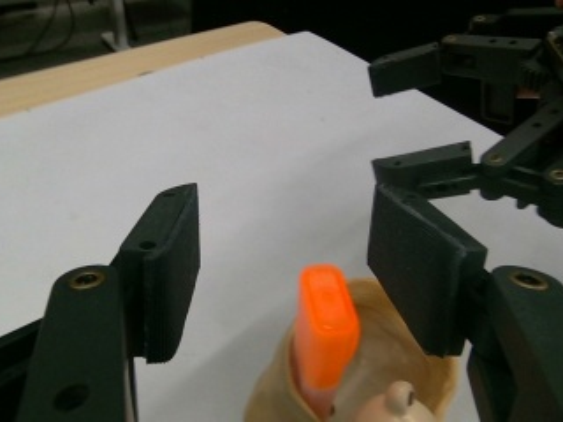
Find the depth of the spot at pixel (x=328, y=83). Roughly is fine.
18in

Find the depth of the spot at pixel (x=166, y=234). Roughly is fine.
3in

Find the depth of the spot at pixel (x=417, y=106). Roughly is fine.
18in

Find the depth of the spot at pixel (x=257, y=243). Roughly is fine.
11in

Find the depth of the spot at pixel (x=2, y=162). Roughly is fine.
11in

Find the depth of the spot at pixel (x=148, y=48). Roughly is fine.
19in

